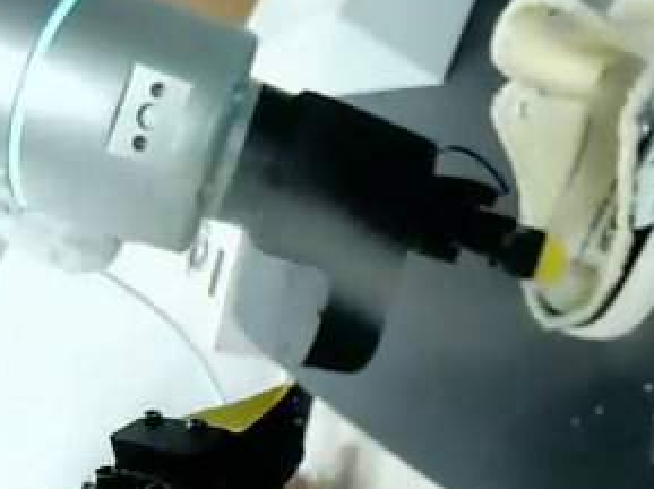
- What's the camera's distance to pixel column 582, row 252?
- I'd say 25.9 centimeters.
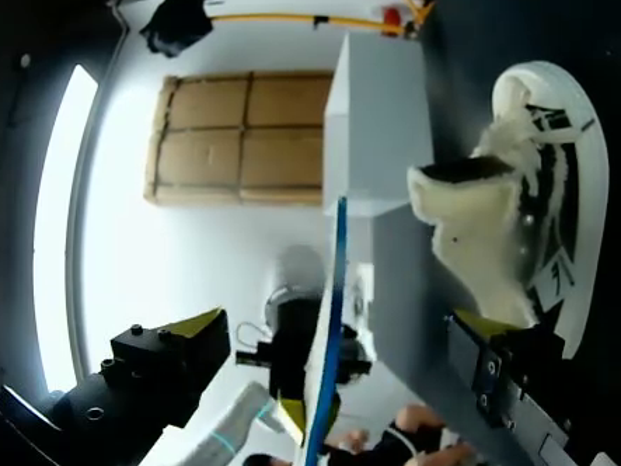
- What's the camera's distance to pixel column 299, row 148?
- I'd say 155.8 centimeters.
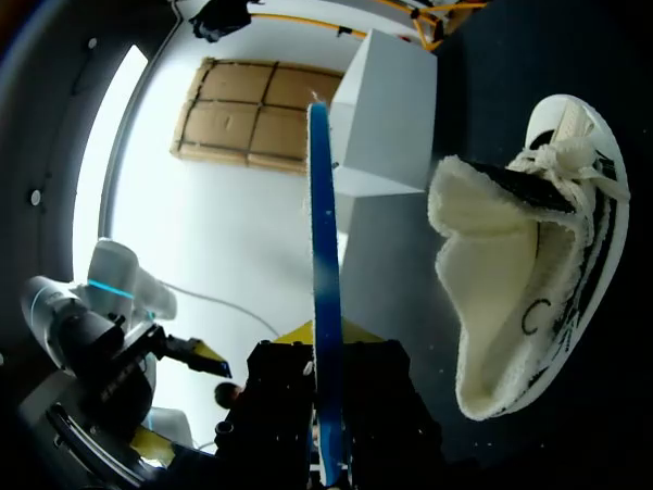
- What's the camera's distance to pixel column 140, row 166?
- I'd say 128.5 centimeters.
